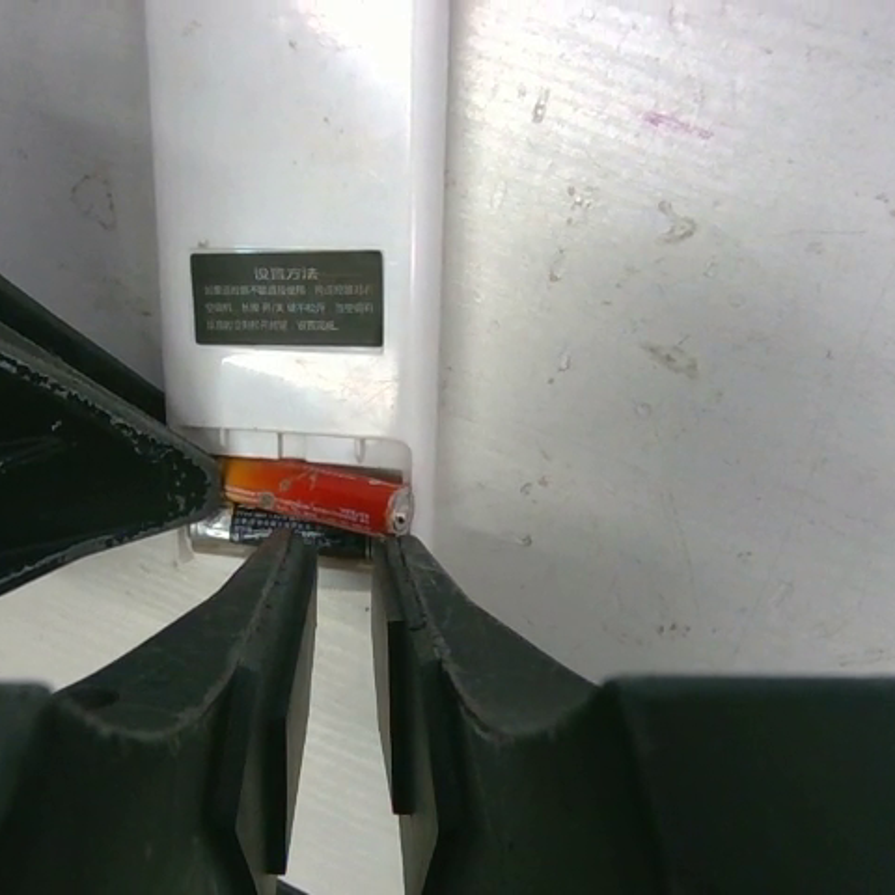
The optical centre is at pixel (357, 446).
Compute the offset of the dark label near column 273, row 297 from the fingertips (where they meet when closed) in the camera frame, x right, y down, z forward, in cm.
-1.2, -4.6, 0.0
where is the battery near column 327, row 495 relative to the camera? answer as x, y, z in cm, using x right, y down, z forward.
-0.6, 0.9, 15.2
